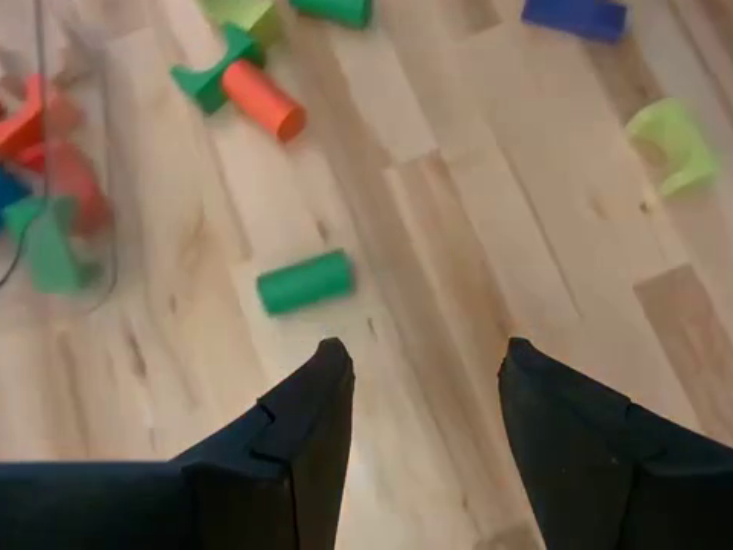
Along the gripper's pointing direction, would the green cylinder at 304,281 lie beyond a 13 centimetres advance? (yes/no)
Yes

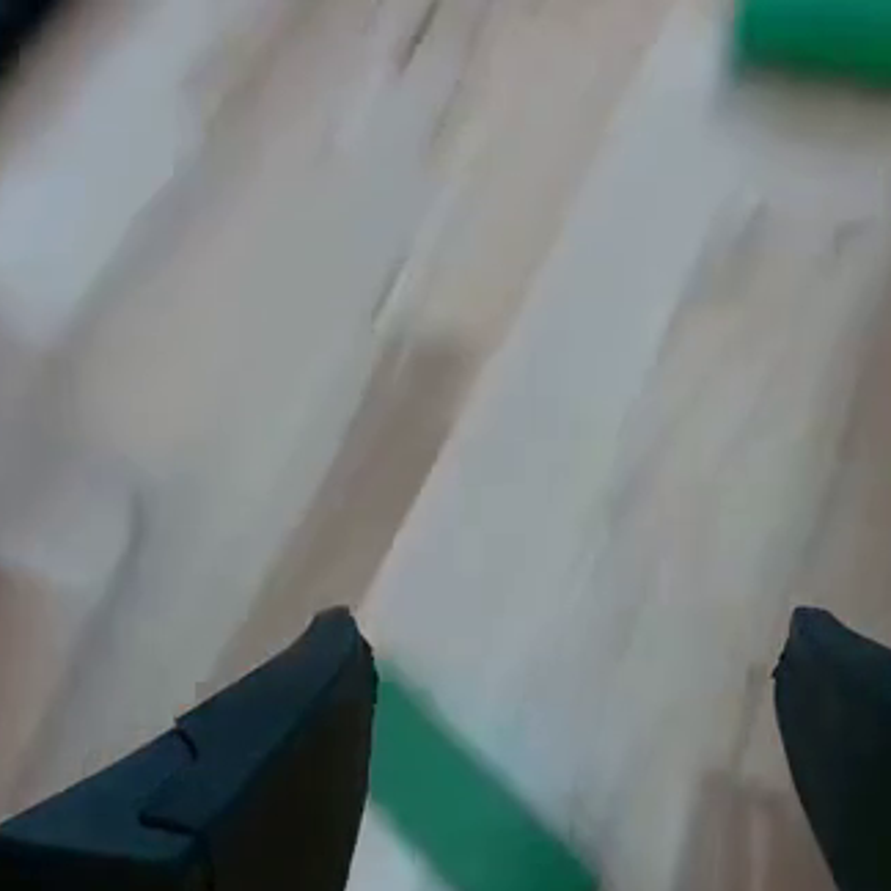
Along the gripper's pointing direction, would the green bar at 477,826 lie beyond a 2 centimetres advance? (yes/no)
Yes

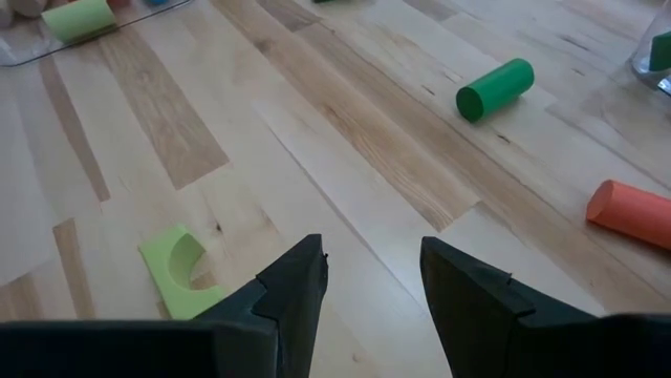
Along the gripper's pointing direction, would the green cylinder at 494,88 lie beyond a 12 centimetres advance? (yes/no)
Yes

